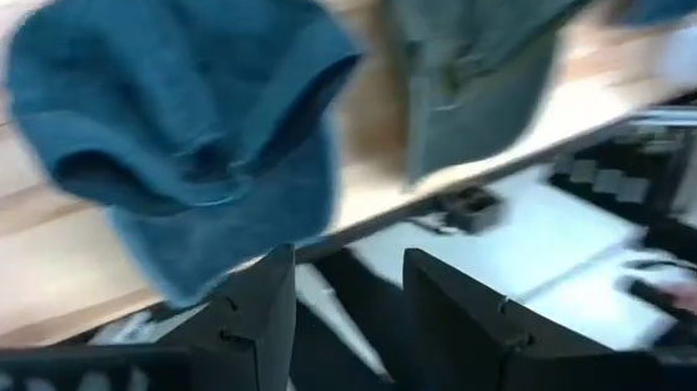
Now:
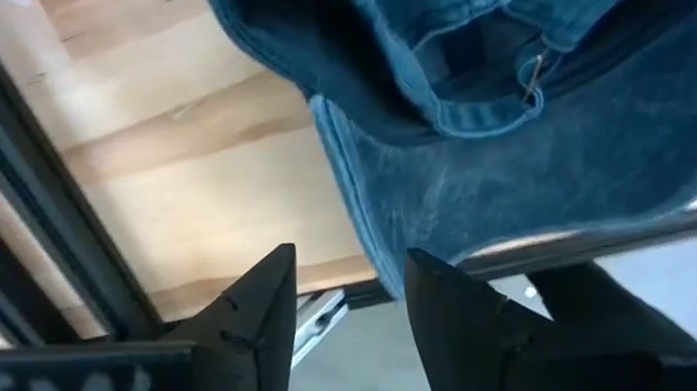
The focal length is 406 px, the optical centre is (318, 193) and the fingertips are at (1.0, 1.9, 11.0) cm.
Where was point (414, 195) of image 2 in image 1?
[180, 243]
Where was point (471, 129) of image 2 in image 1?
[211, 200]
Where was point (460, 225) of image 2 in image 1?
[218, 254]
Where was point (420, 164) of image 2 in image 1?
[182, 223]
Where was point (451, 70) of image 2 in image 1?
[195, 164]
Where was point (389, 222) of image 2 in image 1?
[164, 263]
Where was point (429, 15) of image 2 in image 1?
[173, 146]
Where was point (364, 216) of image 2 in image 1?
[144, 263]
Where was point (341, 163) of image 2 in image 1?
[126, 235]
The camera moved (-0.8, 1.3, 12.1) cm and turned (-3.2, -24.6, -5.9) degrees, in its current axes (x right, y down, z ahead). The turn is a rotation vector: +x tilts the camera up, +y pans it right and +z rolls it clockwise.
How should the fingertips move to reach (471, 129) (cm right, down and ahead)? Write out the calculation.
Same point in image 1: (211, 200)
Lens distortion: small
With the camera's turn undone = (211, 200) rotated by (3.2, 24.6, 5.9) degrees = (389, 175)
Parallax in x = 389 - 471 = -82 px
Pixels from centre = 389 - 318 = 71 px
Depth = (focal length * move right - pixels from centre * move ahead) / parallax = (406 * (-0.8) - 71 * 12.1) / (-82) = (-324.8 - 859.1) / (-82) = -1183.9 / (-82) = 14.4 cm
Right of the camera = (x - centre x) * depth / focal length = (471 - 318) * 14.4 / 406 = 5.4 cm
Down from the camera = (y - centre y) * depth / focal length = (129 - 193) * 14.4 / 406 = -2.3 cm
Offset = (right, down, depth) - fingertips = (5.4, -2.3, 14.4) - (1.0, 1.9, 11.0) = (4.4, -4.2, 3.4) cm
Between the fingers? no
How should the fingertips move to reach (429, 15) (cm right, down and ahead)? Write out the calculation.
Same point in image 1: (173, 146)
Lens distortion: small
With the camera's turn undone = (173, 146) rotated by (3.2, 24.6, 5.9) degrees = (359, 120)
Parallax in y = 120 - 15 = 105 px
Pixels from centre = 120 - 193 = -73 px
Depth = (focal length * move down - pixels from centre * move ahead) / parallax = (406 * 1.3 - (-73) * 12.1) / 105 = (527.8 - (-883.3)) / 105 = 1411.1 / 105 = 13.4 cm
Right of the camera = (x - centre x) * depth / focal length = (429 - 318) * 13.4 / 406 = 3.7 cm
Down from the camera = (y - centre y) * depth / focal length = (15 - 193) * 13.4 / 406 = -5.9 cm
Offset = (right, down, depth) - fingertips = (3.7, -5.9, 13.4) - (1.0, 1.9, 11.0) = (2.7, -7.8, 2.4) cm
Between the fingers? no
